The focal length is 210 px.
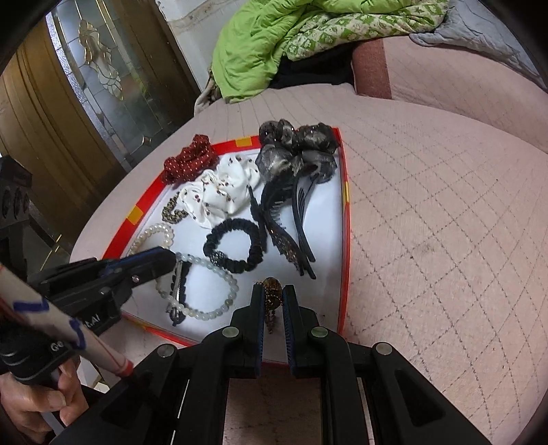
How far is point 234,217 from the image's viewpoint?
198 millimetres

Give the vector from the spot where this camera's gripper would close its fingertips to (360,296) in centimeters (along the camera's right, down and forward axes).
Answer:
(6.1, 0.5, 0.3)

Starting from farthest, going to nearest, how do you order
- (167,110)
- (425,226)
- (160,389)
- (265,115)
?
(167,110)
(265,115)
(425,226)
(160,389)

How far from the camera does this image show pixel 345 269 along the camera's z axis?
0.120 m

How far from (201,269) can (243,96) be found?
0.559 meters

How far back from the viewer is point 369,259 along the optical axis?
14.8 cm

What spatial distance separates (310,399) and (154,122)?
1.134m

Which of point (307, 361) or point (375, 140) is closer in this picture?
point (307, 361)

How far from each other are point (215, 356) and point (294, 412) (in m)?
0.079

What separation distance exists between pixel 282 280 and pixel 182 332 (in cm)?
9.0

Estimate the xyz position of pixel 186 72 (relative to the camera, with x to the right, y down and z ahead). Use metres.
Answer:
(-0.446, -0.871, 0.798)

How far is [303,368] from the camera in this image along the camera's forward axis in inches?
2.42

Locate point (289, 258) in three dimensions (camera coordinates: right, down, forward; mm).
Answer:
(15, 17, 155)

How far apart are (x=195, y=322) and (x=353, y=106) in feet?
1.493

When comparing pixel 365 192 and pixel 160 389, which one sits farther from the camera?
pixel 365 192

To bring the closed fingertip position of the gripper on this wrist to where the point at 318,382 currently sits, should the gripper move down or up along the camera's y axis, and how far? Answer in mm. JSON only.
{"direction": "down", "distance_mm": 51}

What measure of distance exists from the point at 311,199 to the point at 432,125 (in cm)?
28.7

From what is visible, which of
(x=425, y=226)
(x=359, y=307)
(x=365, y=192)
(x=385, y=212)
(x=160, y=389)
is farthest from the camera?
(x=365, y=192)

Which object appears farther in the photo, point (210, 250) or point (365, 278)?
point (210, 250)

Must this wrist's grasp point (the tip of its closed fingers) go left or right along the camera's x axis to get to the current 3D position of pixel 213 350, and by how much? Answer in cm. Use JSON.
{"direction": "left", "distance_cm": 2.1}

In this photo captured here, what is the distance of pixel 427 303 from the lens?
11.1cm

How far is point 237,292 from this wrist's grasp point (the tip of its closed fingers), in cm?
3.6

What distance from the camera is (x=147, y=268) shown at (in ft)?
0.414

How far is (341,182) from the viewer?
19.7 cm

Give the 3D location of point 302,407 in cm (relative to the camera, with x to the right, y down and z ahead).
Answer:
(1.9, 10.2, 9.3)

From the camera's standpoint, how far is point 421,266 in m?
0.130

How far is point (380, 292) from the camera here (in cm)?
12.9
